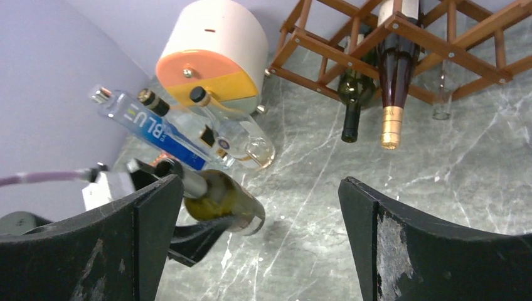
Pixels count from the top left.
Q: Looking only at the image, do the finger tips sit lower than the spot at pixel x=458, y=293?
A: No
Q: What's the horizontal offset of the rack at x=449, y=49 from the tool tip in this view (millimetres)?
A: Right: 275 millimeters
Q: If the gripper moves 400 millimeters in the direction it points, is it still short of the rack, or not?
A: No
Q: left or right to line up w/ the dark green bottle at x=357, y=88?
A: Right
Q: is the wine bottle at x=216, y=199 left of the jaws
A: Yes
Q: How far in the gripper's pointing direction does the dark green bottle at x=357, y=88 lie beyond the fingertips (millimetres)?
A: 345 millimeters
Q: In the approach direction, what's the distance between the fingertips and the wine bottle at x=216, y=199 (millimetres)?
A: 97 millimeters
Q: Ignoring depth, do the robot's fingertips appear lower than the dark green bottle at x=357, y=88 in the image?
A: Yes
